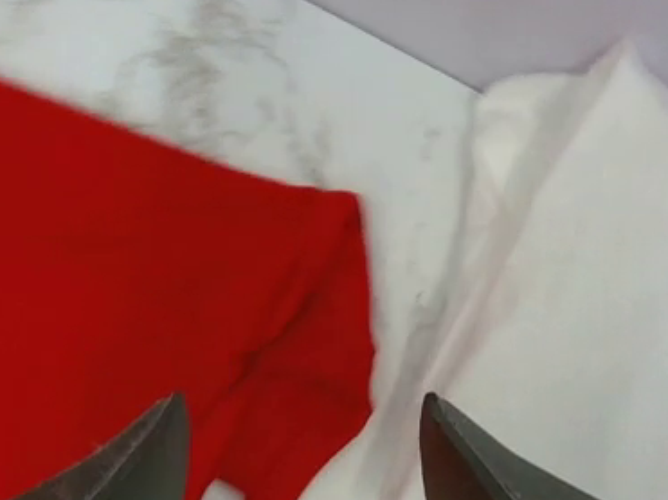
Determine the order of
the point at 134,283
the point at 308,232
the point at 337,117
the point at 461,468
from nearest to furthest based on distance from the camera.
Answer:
the point at 461,468 < the point at 134,283 < the point at 308,232 < the point at 337,117

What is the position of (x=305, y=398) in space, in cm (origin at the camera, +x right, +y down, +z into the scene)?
(-1.2, 6.3, 29.3)

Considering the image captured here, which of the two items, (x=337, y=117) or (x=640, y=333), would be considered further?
(x=337, y=117)

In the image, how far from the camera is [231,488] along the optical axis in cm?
27.9

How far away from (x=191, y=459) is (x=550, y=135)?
0.20m

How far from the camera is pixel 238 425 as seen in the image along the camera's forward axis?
284 mm

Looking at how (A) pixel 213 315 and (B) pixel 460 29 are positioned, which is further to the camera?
(B) pixel 460 29

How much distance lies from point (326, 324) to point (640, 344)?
126 millimetres

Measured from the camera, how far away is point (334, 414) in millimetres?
295

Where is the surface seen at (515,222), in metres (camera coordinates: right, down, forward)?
(0.075, -0.011, 0.296)

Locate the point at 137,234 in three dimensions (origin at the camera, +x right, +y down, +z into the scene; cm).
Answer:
(-8.2, -0.6, 29.2)

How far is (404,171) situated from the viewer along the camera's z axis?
340 mm

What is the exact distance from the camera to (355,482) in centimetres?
29.5

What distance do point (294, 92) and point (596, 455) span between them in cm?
20.4

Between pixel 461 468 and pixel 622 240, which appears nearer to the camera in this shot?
pixel 461 468

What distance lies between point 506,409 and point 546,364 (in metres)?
0.02

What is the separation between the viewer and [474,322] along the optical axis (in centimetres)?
28.5

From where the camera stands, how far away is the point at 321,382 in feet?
0.97

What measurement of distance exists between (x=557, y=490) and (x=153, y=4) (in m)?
0.29

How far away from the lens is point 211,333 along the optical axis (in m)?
0.29

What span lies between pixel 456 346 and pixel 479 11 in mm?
145

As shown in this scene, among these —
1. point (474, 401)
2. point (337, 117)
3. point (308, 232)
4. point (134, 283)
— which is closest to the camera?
point (474, 401)

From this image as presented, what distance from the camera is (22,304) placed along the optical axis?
0.898 ft
